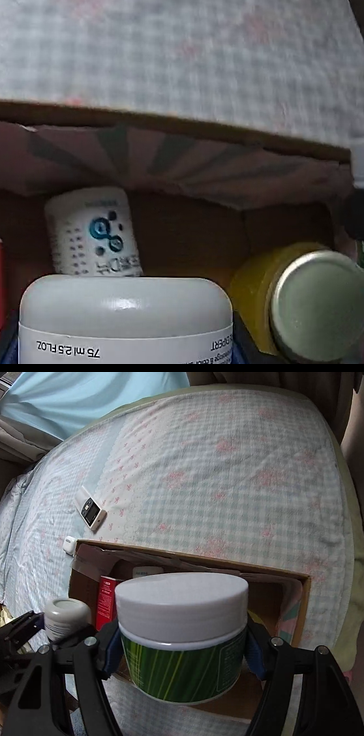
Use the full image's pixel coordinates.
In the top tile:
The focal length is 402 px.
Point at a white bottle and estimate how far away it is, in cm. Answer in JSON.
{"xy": [92, 232], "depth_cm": 22.2}
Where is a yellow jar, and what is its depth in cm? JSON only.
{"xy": [308, 308], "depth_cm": 20.4}
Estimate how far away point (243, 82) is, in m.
0.336
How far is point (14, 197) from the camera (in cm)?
24.7
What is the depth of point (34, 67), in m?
0.289
